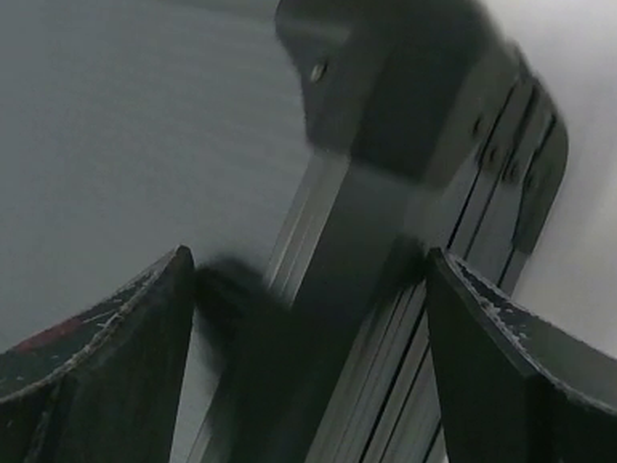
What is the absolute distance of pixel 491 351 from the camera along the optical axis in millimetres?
94

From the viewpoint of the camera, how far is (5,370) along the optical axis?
0.270ft

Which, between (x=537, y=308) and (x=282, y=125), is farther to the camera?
(x=537, y=308)

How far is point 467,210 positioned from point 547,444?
3.06 inches

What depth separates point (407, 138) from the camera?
4.61 inches

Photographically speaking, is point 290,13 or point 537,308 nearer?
point 290,13

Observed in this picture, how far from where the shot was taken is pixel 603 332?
0.18 m

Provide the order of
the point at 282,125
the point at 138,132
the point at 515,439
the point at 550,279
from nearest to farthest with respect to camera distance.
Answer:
the point at 515,439
the point at 282,125
the point at 138,132
the point at 550,279

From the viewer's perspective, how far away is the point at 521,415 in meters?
0.08

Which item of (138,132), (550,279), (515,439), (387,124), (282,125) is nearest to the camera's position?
(515,439)

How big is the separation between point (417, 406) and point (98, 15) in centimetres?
14.9

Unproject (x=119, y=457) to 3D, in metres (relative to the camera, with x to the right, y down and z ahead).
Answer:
(-0.027, 0.032, 0.094)

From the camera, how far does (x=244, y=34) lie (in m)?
0.15

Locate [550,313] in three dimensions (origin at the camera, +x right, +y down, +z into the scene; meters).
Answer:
(0.075, 0.025, 0.195)

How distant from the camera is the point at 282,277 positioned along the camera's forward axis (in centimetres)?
12.4

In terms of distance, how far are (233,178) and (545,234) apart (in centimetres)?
10.9

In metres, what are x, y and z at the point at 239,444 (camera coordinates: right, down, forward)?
(-0.013, 0.041, 0.126)

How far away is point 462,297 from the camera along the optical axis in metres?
0.11

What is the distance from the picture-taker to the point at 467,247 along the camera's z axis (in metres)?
0.15

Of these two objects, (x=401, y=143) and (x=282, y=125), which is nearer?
(x=401, y=143)

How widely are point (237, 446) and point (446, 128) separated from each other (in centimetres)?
7.3

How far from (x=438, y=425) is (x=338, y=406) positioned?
71 mm

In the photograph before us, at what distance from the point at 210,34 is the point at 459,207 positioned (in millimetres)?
76
